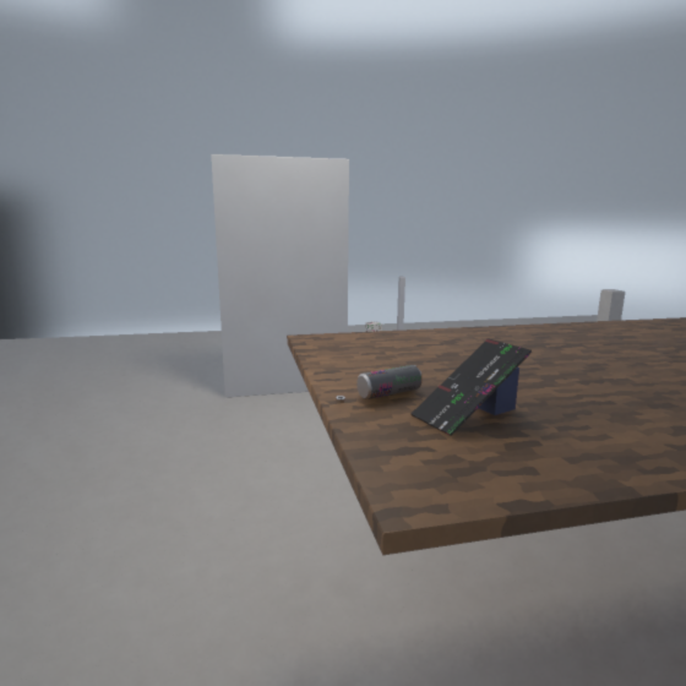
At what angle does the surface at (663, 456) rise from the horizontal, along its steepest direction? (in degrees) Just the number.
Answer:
0
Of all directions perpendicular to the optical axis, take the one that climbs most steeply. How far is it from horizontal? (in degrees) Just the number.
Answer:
76
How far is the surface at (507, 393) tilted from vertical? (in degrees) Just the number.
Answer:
0
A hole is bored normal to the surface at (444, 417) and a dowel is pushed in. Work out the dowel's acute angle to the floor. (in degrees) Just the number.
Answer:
58
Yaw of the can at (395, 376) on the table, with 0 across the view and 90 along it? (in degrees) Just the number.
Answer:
29
